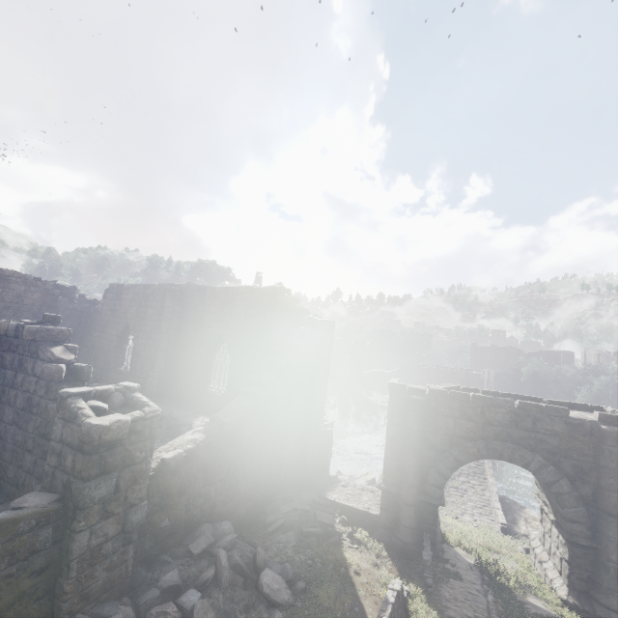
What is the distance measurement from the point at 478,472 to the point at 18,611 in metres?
23.0

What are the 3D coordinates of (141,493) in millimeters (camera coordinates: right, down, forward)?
(-3501, 3864, 6457)

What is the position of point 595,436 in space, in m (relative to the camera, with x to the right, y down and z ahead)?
(8.79, 3.93, 9.48)

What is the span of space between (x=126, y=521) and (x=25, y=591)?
1.53 metres

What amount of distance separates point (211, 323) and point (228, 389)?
13.0ft

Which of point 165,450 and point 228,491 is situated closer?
point 165,450

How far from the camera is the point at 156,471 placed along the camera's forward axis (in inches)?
282

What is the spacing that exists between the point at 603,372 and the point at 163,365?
52.8m

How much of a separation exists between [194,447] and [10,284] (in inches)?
801

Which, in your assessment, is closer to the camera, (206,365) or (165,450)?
(165,450)

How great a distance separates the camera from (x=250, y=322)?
16.6m

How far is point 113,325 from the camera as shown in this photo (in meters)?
21.8

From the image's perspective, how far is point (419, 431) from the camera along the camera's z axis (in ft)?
36.8

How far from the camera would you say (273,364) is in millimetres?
11938

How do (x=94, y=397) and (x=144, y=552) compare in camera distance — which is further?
(x=144, y=552)

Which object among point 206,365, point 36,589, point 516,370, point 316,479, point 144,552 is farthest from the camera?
point 516,370

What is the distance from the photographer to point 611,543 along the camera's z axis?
29.1 feet

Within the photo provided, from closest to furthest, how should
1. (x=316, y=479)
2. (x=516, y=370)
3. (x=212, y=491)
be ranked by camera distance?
1. (x=212, y=491)
2. (x=316, y=479)
3. (x=516, y=370)

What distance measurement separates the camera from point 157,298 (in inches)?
791

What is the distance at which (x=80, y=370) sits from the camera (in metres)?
7.32

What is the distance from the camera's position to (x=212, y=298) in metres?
18.0

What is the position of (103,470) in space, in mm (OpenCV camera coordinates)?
(-3795, 2991, 5715)

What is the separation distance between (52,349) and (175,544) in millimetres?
5634
